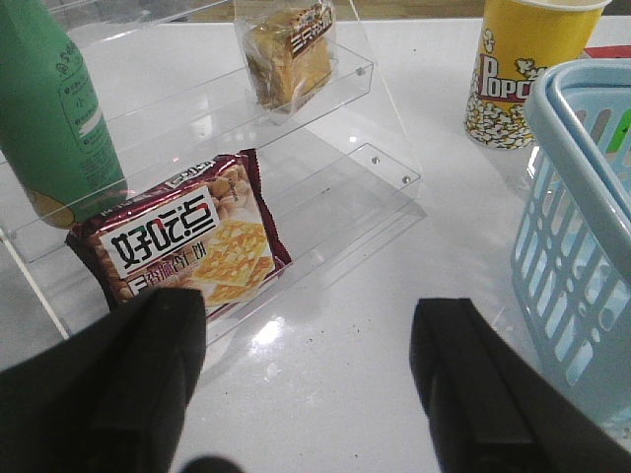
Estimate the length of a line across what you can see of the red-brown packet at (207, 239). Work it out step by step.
True span ≈ 13.8 cm
Edge pixels: (104, 291), (268, 209)
Span in the image = √((268 - 104)² + (291 - 209)²) = 183 px
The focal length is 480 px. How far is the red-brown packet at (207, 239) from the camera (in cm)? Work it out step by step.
Depth = focal length × true span / span in the image = 480 × 13.8 / 183 = 36.2 cm
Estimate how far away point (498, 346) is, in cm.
9.2
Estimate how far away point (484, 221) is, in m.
0.50
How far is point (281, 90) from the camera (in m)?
0.42
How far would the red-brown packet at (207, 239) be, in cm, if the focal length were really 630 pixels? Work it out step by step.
Depth = focal length × true span / span in the image = 630 × 13.8 / 183 = 47.5 cm
